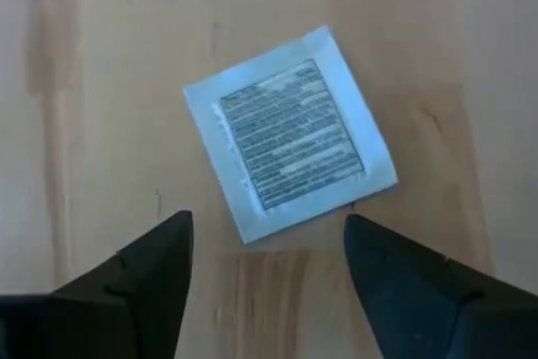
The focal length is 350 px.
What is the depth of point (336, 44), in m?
0.116
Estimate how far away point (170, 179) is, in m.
0.121
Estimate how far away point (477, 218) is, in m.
0.105
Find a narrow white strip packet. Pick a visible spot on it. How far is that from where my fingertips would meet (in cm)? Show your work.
Where the fingertips would meet: at (273, 229), depth ≈ 11.0 cm
Narrow white strip packet: at (297, 147), depth ≈ 11.4 cm
Forward = object depth - fingertip depth = 11.4 - 11.0 = 0.4 cm
Right of the fingertips ≈ 0.8 cm
Down from the fingertips ≈ -2.6 cm
Straight-line distance = sqrt(forward^2 + right^2 + down^2) = sqrt(0.4^2 + 0.8^2 + (-2.6)^2) = 2.7 cm
